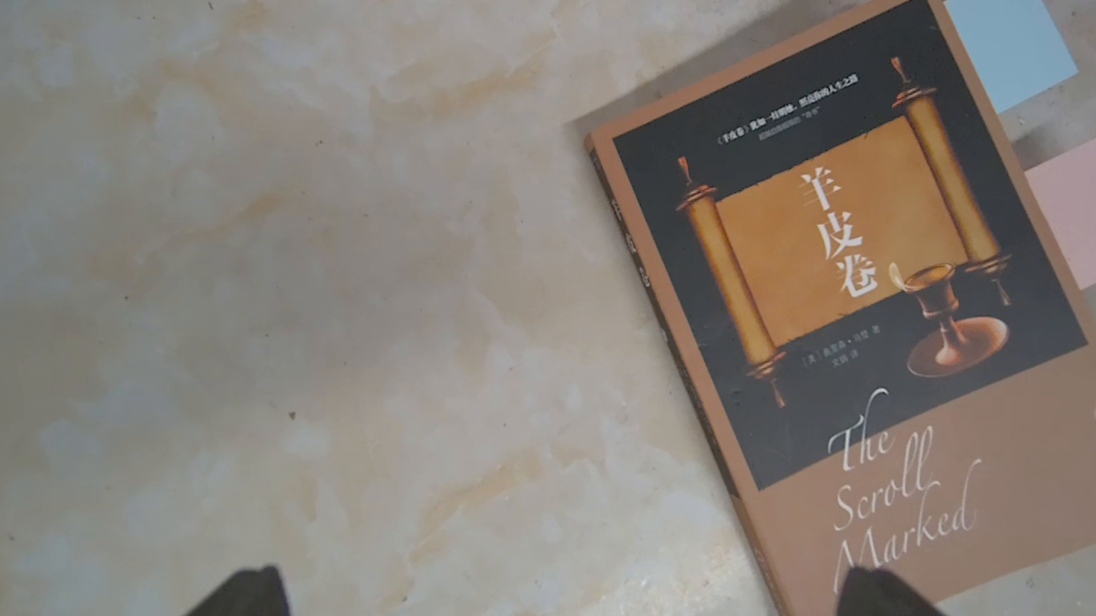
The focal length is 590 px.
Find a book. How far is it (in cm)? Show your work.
Position in the image: (909, 398)
Opposite edges: (748, 59), (988, 579)
Apparent span = √((988 − 748)² + (579 − 59)²) = 573 px
Actual span ≈ 19.8 cm
Depth = focal length × actual span / apparent span = 590 × 19.8 / 573 = 20.4 cm
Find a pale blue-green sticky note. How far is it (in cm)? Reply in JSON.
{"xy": [1022, 58], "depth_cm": 24.3}
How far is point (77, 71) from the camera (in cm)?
22.2
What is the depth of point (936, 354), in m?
0.216
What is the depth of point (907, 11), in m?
0.217
